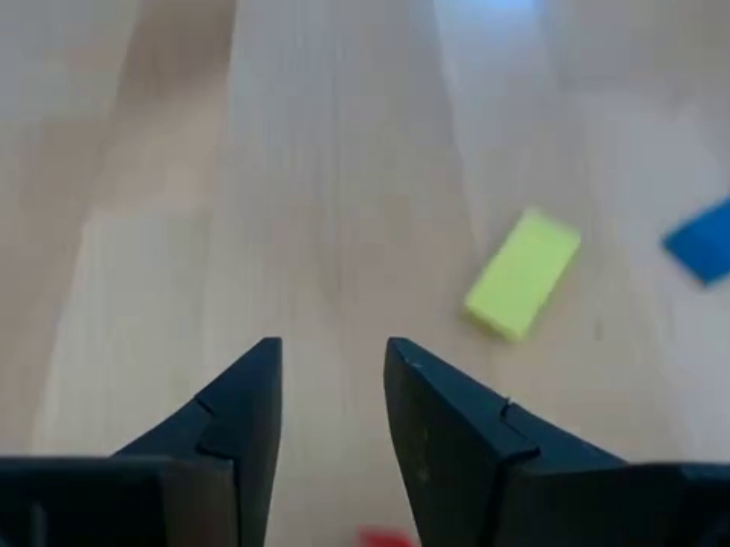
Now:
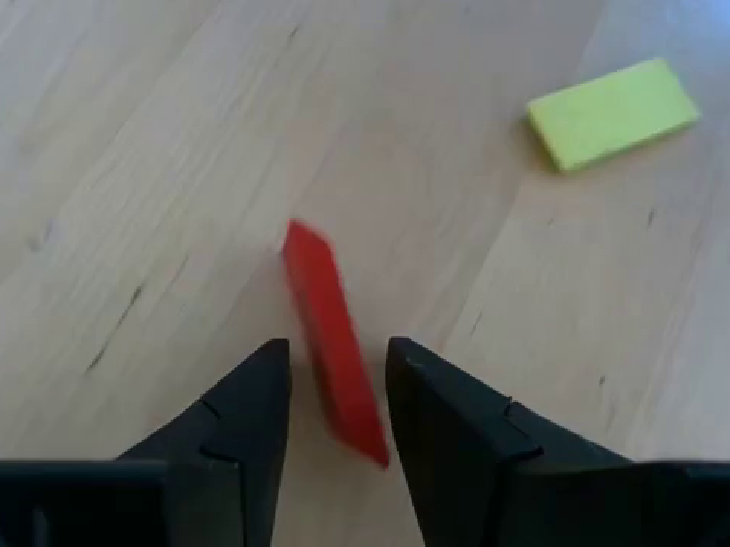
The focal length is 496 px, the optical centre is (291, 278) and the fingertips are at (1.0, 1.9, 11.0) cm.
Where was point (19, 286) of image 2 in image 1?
out of view
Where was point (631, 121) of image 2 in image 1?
[542, 275]
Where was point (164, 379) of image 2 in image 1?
out of view
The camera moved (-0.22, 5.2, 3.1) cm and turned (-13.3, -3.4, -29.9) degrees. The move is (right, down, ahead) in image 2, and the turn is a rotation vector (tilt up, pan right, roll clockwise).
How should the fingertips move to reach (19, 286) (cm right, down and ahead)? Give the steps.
Match in image 1: out of view, so can't triangulate
Estimated depth ≈ 10.5 cm
Right of the camera = (x − centre x) × depth / focal length = (19 − 291) × 10.5 / 496 = -5.8 cm
Down from the camera = (y − centre y) × depth / focal length = (286 − 278) × 10.5 / 496 = 0.2 cm
From the fingertips = (right, down, depth) − fingertips = (-5.8, 0.2, 10.5) − (1.0, 1.9, 11.0) = (-6.8, -1.7, -0.5) cm
Between the fingers? no
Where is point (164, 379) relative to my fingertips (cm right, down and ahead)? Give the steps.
Match in image 1: out of view, so can't triangulate
Estimated depth ≈ 10.3 cm
Right of the camera = (x − centre x) × depth / focal length = (164 − 291) × 10.3 / 496 = -2.6 cm
Down from the camera = (y − centre y) × depth / focal length = (379 − 278) × 10.3 / 496 = 2.1 cm
From the fingertips = (right, down, depth) − fingertips = (-2.6, 2.1, 10.3) − (1.0, 1.9, 11.0) = (-3.6, 0.2, -0.7) cm
Between the fingers? maybe
